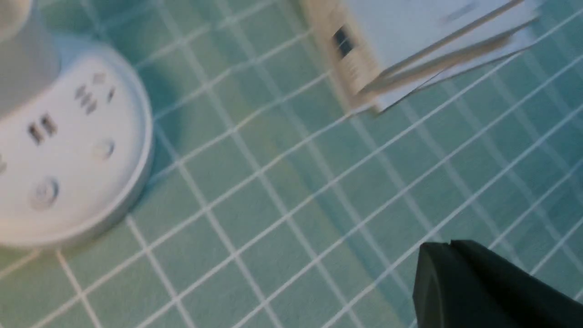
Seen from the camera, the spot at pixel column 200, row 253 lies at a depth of 0.304 metres.
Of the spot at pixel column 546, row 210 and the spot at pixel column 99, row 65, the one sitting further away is the spot at pixel column 546, row 210.
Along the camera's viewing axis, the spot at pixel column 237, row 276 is 0.303 metres out.
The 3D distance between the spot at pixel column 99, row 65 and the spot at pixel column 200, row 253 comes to 0.149 metres.
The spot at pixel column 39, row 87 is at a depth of 0.269 metres.
